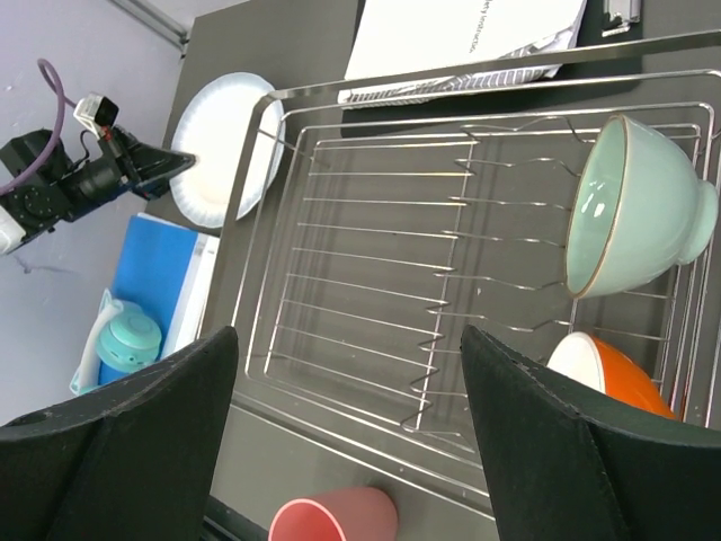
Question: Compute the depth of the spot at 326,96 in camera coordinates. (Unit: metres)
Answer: 0.562 meters.

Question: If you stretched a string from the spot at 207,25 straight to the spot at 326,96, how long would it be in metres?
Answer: 0.342 meters.

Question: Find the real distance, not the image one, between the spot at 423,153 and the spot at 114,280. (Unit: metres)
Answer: 0.563 meters.

